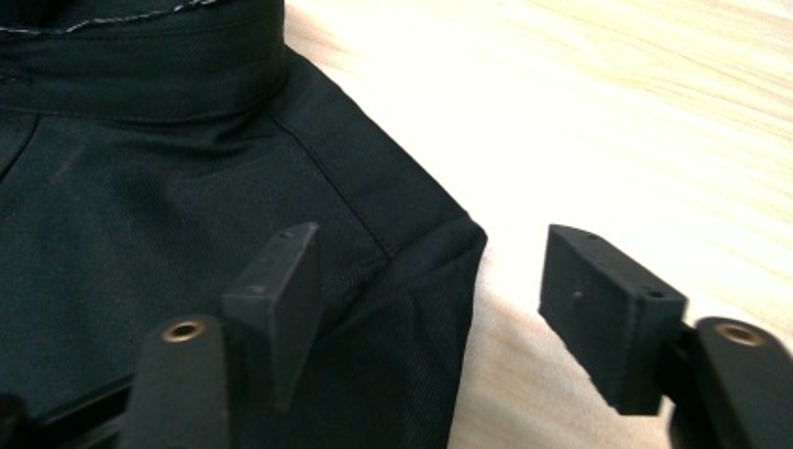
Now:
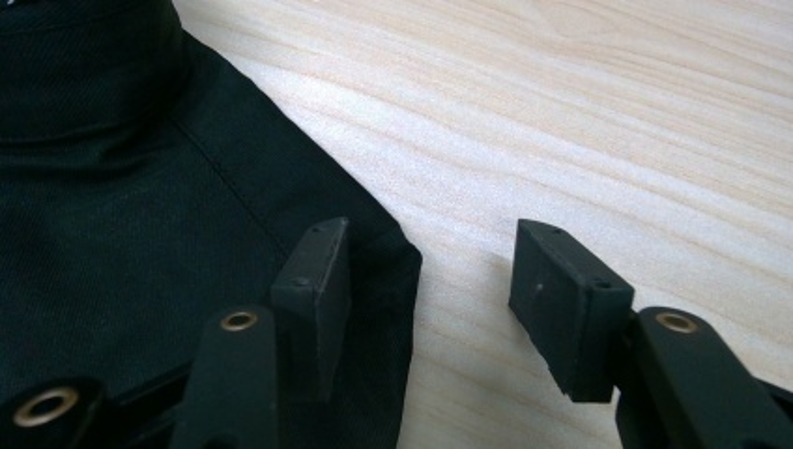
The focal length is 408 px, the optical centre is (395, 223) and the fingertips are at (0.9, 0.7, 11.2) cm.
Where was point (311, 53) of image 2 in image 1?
[394, 68]
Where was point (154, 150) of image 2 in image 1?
[254, 138]
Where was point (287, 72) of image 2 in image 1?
[372, 82]
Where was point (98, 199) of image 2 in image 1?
[210, 174]
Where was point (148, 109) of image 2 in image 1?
[255, 103]
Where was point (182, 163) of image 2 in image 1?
[280, 150]
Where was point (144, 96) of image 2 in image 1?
[254, 92]
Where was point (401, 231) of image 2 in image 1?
[469, 218]
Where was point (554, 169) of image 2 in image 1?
[611, 182]
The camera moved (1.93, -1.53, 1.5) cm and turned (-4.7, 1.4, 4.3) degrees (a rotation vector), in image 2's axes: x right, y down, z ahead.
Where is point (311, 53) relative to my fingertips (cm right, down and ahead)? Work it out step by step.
Match in image 1: (394, 68)
Lens distortion: small
With the camera's turn undone = (394, 68) rotated by (4.7, -1.4, -4.3) degrees = (370, 29)
Shift in x = 370 − 311 = 59 px
Pixels from centre = 370 − 395 = -25 px
Depth = (focal length × move right − pixels from centre × move ahead) ÷ shift = (408 × 1.93 − (-25) × 1.5) ÷ 59 = (787.44 − (-37.5)) ÷ 59 = 824.94 ÷ 59 = 14.0 cm
Right of the camera = (x − centre x) × depth ÷ focal length = (311 − 395) × 14.0 ÷ 408 = -2.9 cm
Down from the camera = (y − centre y) × depth ÷ focal length = (53 − 223) × 14.0 ÷ 408 = -5.8 cm
From the fingertips = (right, down, depth) − fingertips = (-2.9, -5.8, 14.0) − (0.9, 0.7, 11.2) = (-3.8, -6.5, 2.8) cm
Between the fingers? no
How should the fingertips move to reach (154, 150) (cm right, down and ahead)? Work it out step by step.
Match in image 1: (254, 138)
Lens distortion: small
With the camera's turn undone = (254, 138) rotated by (4.7, -1.4, -4.3) degrees = (232, 113)
Shift in x = 232 − 154 = 78 px
Pixels from centre = 232 − 395 = -163 px
Depth = (focal length × move right − pixels from centre × move ahead) ÷ shift = (408 × 1.93 − (-163) × 1.5) ÷ 78 = (787.44 − (-244.5)) ÷ 78 = 1031.94 ÷ 78 = 13.2 cm
Right of the camera = (x − centre x) × depth ÷ focal length = (154 − 395) × 13.2 ÷ 408 = -7.8 cm
Down from the camera = (y − centre y) × depth ÷ focal length = (150 − 223) × 13.2 ÷ 408 = -2.4 cm
From the fingertips = (right, down, depth) − fingertips = (-7.8, -2.4, 13.2) − (0.9, 0.7, 11.2) = (-8.7, -3.1, 2.0) cm
Between the fingers? no
